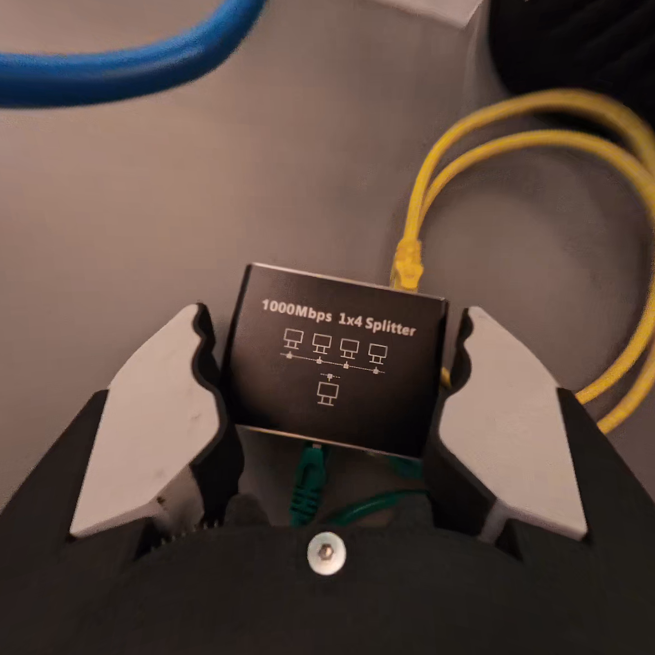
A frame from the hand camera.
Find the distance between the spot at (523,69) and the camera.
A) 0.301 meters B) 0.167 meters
B
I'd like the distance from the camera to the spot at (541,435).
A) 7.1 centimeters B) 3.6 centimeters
A
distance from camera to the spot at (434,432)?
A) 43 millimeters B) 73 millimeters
B
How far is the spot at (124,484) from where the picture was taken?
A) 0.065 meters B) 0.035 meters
A
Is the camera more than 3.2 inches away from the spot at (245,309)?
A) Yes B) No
A
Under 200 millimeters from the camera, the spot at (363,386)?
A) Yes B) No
A
